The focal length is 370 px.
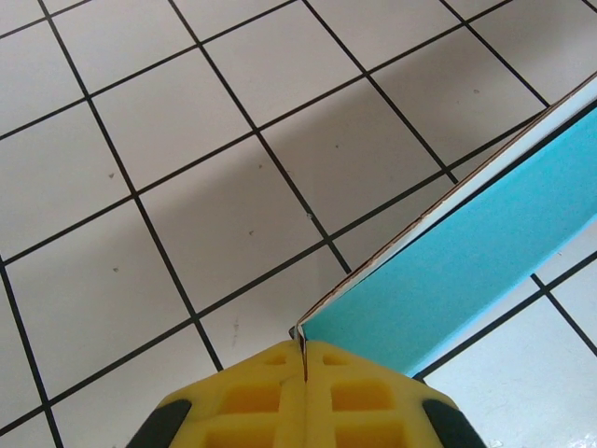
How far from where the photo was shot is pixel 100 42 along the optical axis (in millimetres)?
311

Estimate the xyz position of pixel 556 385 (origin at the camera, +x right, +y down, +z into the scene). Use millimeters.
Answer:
(153, 93, 215)

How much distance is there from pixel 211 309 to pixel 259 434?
0.608 ft

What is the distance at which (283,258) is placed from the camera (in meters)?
0.245

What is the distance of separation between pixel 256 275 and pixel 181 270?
2.00 inches

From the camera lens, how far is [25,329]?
0.770 ft

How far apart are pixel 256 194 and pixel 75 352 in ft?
0.502

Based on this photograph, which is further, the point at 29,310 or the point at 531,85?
the point at 531,85

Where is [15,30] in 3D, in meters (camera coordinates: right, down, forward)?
(-0.245, -0.170, 0.319)

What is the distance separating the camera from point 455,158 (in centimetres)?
26.5

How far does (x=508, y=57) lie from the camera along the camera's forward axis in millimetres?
293

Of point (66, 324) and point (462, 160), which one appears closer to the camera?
point (66, 324)

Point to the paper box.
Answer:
(466, 262)

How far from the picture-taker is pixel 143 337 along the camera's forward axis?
231 millimetres

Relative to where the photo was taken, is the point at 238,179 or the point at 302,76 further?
the point at 302,76

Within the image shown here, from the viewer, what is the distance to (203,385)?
6.9 cm

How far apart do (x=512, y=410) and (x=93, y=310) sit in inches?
10.35

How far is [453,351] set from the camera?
22.3 centimetres
